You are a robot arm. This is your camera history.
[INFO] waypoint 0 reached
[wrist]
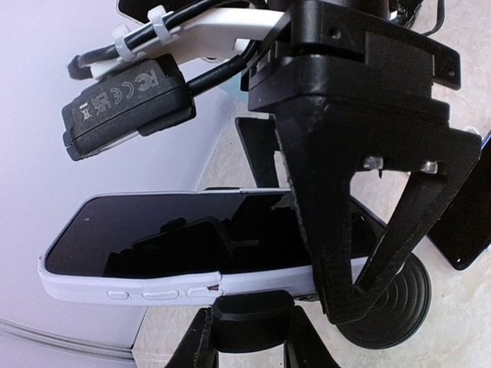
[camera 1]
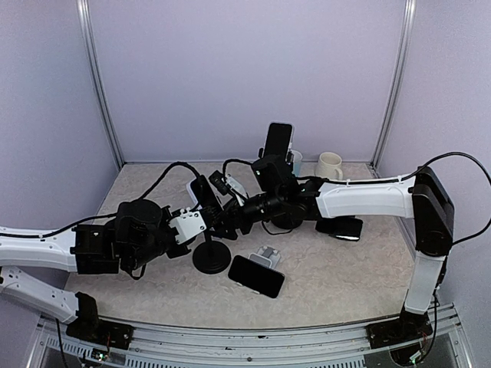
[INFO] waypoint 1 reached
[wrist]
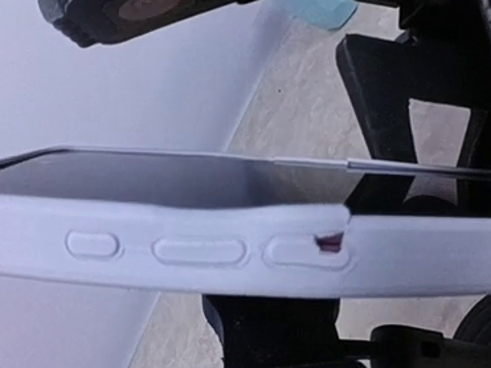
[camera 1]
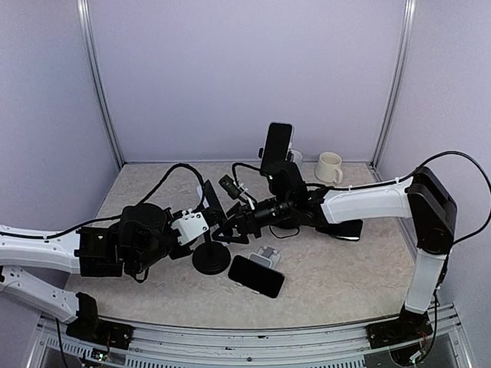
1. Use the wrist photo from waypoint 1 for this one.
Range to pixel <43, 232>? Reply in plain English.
From where the picture was taken, pixel <43, 232> is about 6.5 centimeters away.
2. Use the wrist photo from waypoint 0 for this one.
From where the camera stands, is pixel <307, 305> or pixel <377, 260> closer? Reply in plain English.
Between pixel <307, 305> and pixel <377, 260>, the one that comes first in depth is pixel <377, 260>.
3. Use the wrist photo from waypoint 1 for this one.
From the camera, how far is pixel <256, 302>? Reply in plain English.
From the look of it, pixel <256, 302> is 9.4 centimeters from the camera.
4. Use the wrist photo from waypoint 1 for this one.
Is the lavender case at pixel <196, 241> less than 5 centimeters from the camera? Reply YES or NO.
NO
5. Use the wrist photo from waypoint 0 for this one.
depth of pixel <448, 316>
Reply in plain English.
The estimated depth of pixel <448, 316> from the camera is 18.1 centimeters.
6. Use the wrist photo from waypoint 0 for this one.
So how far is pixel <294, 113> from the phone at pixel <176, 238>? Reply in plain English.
The Euclidean distance from pixel <294, 113> to the phone at pixel <176, 238> measures 6.7 centimeters.
